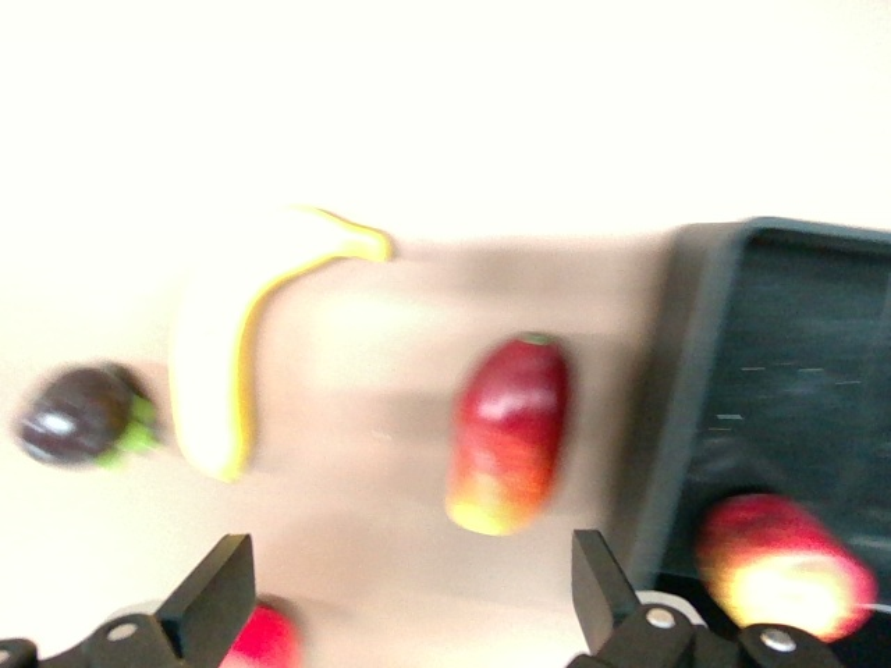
Q: Project the centers of the dark purple fruit @ (81, 415) and the red-yellow mango-like fruit @ (510, 433) onto the image's horizontal axis. Which end of the resulting interval, left or right, comes from the red-yellow mango-like fruit @ (510, 433)?
A: right
Q: Which vertical line of a 3x3 composition grid lies farther from the dark purple fruit @ (81, 415): right or left?
A: right
